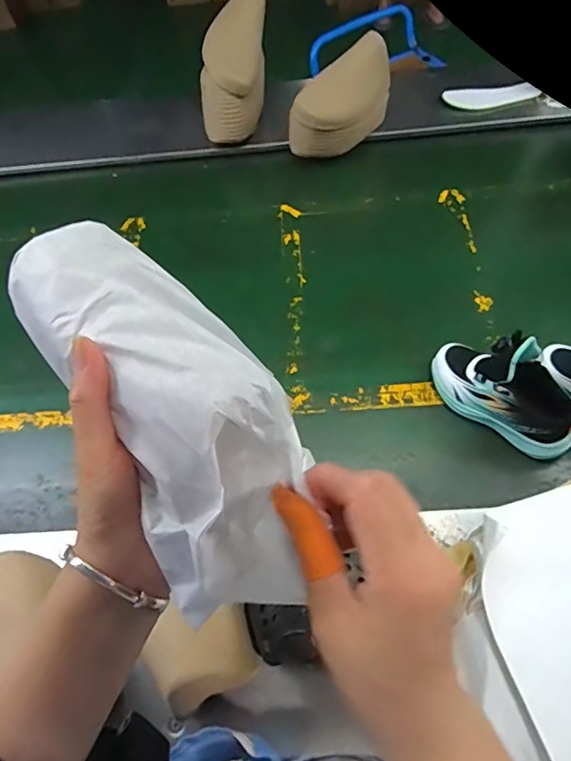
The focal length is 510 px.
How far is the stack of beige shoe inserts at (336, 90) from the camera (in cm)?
96.4
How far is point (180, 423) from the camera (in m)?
0.225
